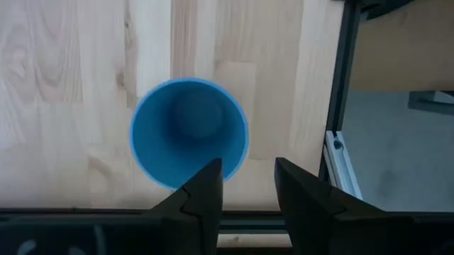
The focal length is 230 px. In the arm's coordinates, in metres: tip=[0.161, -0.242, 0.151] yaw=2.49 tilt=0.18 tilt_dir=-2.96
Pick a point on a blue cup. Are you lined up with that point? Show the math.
Blue cup: pixel (188, 130)
Where the gripper would land: (222, 118)
Error right in the image ≈ -0.038 m
Error up in the image ≈ -0.015 m
Image right, in the arm's axes = (cos(yaw), sin(yaw)) = (cos(2.49), sin(2.49)) = (-0.795, 0.606)
Image up, in the arm's axes = (-sin(yaw), cos(yaw)) = (-0.606, -0.795)
Move = error right × image right + error up × image up = -0.038 × (-0.795, 0.606) + (-0.015) × (-0.606, -0.795) = (0.039, -0.011) m
Target = tip + move = (0.161, -0.242) + (0.039, -0.011) = (0.200, -0.253) m
Distance to move = √(0.039² + (-0.011)²) = 0.041 m
Lined up (within 0.02 m)? 0.041 ≥ 0.02, so no
